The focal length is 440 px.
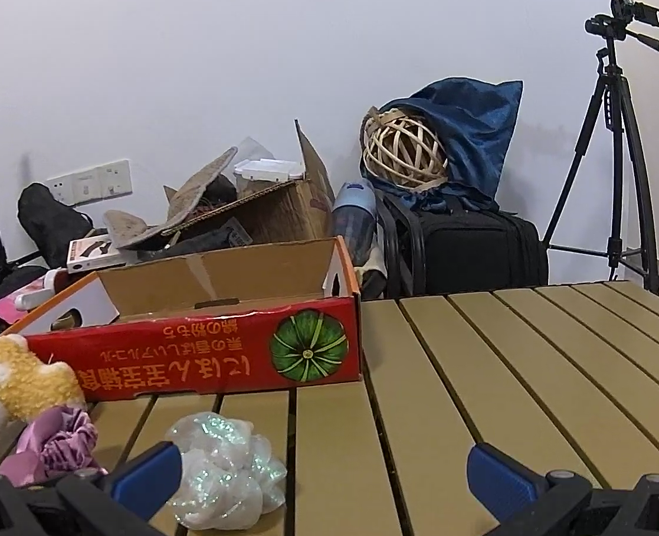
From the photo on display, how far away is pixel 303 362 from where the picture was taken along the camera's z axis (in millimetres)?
329

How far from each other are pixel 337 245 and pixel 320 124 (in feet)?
2.027

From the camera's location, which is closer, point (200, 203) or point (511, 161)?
point (200, 203)

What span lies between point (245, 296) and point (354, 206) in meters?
0.240

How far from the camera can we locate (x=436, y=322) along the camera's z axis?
0.440m

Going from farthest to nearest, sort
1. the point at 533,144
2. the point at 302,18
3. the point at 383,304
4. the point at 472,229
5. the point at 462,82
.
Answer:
the point at 533,144 > the point at 302,18 > the point at 462,82 > the point at 472,229 > the point at 383,304

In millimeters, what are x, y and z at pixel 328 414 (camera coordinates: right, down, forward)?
(0, 102, 296)

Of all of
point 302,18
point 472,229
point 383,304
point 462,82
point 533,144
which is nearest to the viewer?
point 383,304

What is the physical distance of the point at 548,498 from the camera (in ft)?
0.229

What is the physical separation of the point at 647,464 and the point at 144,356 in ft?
1.209

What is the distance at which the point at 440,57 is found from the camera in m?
1.006

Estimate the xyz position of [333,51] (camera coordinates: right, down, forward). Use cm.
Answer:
(0.9, -53.9, 99.1)

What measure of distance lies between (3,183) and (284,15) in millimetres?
886

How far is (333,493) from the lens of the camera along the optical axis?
0.218m

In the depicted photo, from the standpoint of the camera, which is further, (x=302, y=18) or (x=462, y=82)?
(x=302, y=18)

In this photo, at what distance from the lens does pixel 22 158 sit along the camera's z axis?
38.81 inches

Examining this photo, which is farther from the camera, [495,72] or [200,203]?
[495,72]

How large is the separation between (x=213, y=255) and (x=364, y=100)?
67.1cm

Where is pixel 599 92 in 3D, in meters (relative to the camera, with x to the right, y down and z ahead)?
(0.586, -0.416, 0.787)

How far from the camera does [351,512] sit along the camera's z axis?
202mm

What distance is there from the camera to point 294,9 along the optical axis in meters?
0.957

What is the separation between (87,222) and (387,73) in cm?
82.1

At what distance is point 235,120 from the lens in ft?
3.349
